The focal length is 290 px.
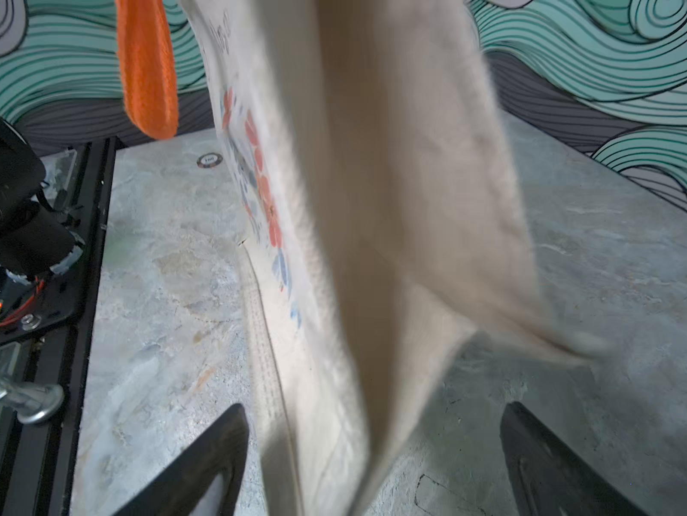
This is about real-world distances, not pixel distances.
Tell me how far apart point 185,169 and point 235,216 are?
16.5 cm

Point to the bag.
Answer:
(394,222)

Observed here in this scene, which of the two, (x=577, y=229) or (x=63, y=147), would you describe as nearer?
(x=577, y=229)

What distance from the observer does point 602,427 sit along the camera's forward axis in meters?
0.22

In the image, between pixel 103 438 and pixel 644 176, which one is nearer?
pixel 103 438

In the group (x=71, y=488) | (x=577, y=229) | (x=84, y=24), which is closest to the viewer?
(x=71, y=488)

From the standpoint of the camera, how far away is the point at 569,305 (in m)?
0.29

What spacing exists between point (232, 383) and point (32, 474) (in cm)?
14.7

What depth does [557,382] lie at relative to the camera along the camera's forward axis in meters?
0.25

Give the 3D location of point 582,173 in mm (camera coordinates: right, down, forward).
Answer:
(378, -124, 426)

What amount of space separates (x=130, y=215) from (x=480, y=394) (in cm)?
49.3

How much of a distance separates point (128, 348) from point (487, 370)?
1.142 feet

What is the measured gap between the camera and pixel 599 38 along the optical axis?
42.3 cm

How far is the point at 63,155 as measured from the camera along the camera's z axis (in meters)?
0.56

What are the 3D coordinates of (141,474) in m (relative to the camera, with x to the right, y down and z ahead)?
(-0.153, 0.154, 0.235)

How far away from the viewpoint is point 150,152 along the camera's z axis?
549mm

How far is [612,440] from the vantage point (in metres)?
0.21

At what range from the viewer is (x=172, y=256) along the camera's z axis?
1.250 ft
